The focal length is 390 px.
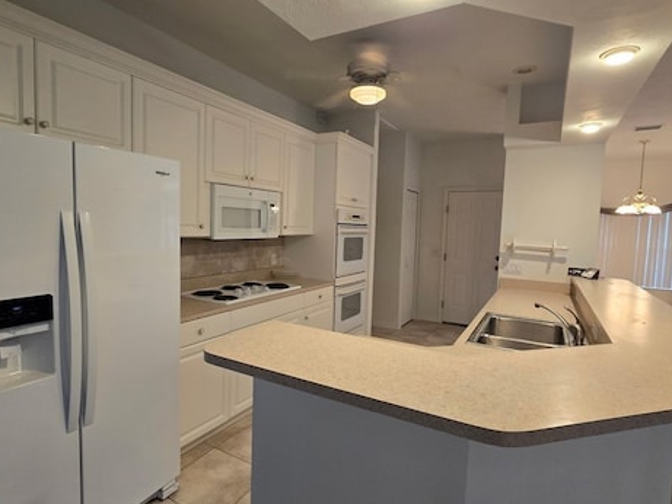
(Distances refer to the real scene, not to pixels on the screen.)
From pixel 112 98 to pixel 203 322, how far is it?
4.32 ft

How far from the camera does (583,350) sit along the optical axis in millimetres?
1343

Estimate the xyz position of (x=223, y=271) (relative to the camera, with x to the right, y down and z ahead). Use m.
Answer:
(-0.94, 0.16, 3.23)

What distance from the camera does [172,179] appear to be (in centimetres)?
189

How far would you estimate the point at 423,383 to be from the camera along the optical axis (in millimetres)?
995

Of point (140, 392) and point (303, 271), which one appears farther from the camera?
point (303, 271)

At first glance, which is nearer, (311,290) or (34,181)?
(34,181)

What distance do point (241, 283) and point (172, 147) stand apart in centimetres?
134

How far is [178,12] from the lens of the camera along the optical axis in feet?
7.39

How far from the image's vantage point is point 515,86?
10.5ft

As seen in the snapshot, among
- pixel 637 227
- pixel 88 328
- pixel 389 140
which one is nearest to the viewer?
pixel 88 328

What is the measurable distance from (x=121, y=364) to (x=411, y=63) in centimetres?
264

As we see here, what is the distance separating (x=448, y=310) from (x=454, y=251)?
0.87 m

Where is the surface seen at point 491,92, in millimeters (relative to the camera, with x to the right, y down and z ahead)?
(1348, -1382, 3378)

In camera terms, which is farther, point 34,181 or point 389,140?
point 389,140

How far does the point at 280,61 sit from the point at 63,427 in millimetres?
2585

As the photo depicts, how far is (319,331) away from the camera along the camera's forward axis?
4.71ft

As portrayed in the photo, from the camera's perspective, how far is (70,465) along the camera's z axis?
154cm

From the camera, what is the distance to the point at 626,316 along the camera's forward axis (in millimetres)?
1981

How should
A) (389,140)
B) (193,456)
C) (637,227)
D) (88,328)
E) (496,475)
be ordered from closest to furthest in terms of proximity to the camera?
(496,475)
(88,328)
(193,456)
(389,140)
(637,227)

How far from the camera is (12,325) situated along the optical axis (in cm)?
136

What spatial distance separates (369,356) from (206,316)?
1.43 metres

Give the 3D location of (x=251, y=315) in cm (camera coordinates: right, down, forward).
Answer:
(-58, 43, 266)
